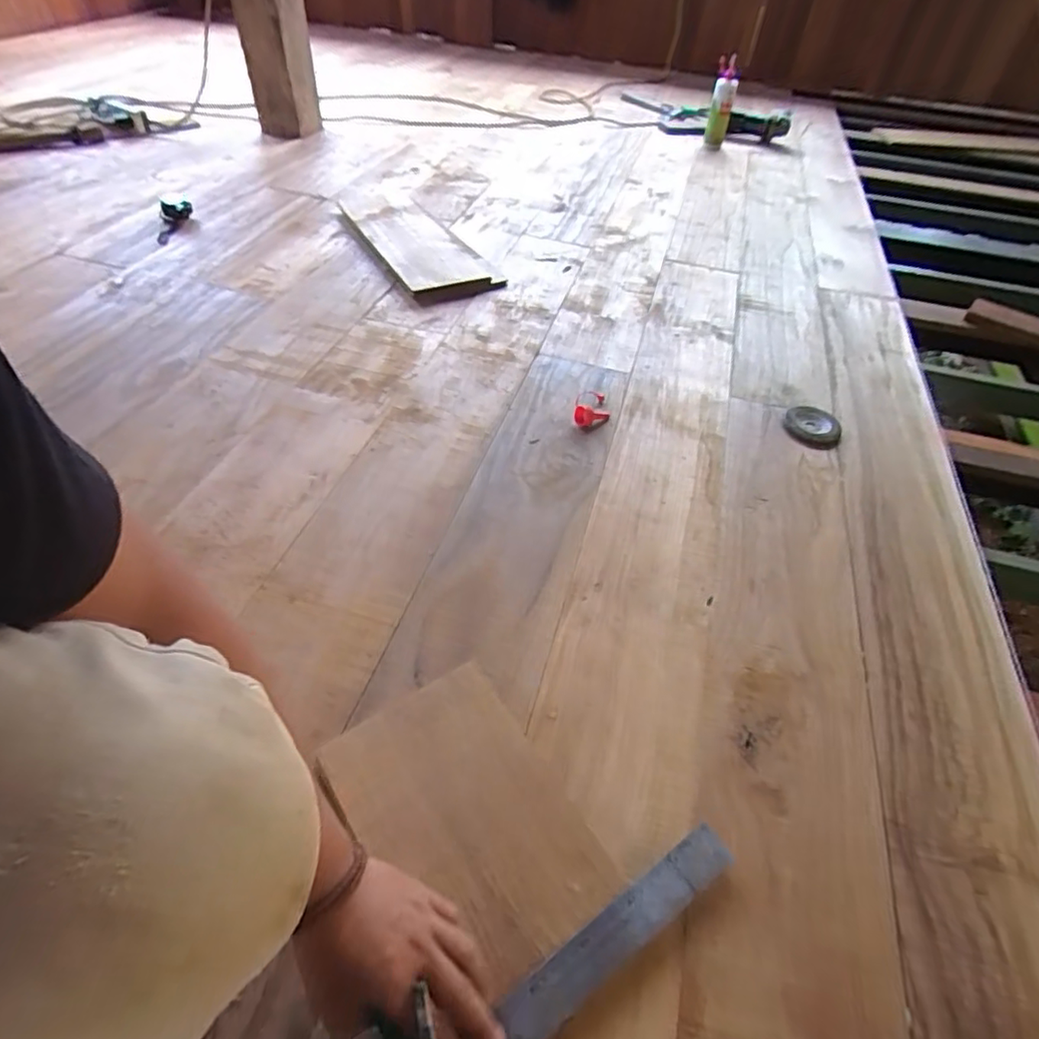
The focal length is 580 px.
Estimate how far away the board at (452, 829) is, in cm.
52.3
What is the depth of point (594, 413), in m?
0.914
